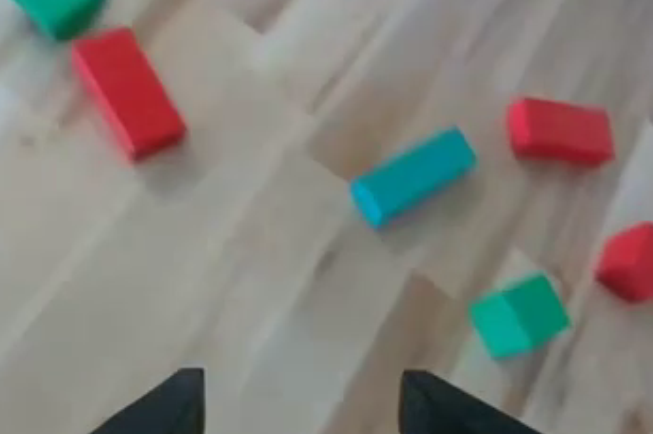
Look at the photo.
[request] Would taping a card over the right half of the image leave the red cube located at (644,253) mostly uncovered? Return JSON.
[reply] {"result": "no"}
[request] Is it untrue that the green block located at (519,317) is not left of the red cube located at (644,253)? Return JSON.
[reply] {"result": "yes"}
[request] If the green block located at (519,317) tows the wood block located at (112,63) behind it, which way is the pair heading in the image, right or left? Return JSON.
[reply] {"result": "right"}
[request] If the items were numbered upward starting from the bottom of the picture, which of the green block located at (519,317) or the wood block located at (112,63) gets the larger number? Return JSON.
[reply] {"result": "the wood block"}
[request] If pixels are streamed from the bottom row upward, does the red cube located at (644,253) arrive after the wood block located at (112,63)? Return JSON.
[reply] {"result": "no"}
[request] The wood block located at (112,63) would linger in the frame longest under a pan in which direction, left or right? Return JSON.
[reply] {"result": "left"}
